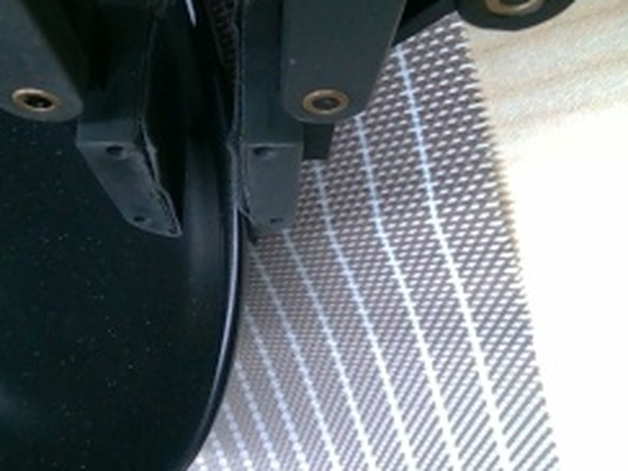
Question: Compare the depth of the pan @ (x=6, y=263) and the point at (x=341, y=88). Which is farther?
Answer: The pan @ (x=6, y=263)

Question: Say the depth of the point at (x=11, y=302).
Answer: 19.2 centimeters

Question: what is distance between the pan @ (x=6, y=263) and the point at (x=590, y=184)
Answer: 17.9 centimeters

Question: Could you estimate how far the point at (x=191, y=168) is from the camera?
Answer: 10.8 centimeters

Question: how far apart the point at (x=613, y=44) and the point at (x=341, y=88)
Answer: 5.4 centimeters

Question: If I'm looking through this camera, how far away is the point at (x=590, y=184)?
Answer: 10.5 centimeters

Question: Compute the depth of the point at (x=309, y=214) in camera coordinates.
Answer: 13.9 centimeters

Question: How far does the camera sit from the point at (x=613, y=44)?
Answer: 9.5 centimeters

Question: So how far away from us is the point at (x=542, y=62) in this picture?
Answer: 10.1 centimeters

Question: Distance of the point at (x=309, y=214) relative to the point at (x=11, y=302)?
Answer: 12.3 centimeters

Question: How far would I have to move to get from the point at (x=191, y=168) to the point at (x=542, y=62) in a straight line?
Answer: 6.7 centimeters

